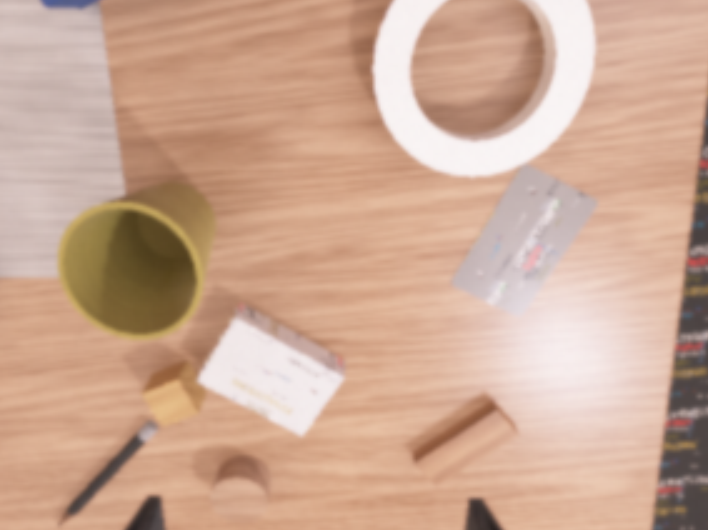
### Can you tell how far the card seen at 524,241 is from the camera in centimeters?
Approx. 40.7 centimetres

### If you measured straight from the cup seen at 138,261 to the cylinder seen at 241,488 with a ruler, what would you get in centimeters?
Approx. 18.0 centimetres

### how far is it the block seen at 173,393 to the card seen at 524,241
(Unit: centimeters)
Approx. 24.6 centimetres

### Depth to the cup seen at 138,261, please. (Unit: centimeters)
Approx. 38.4 centimetres

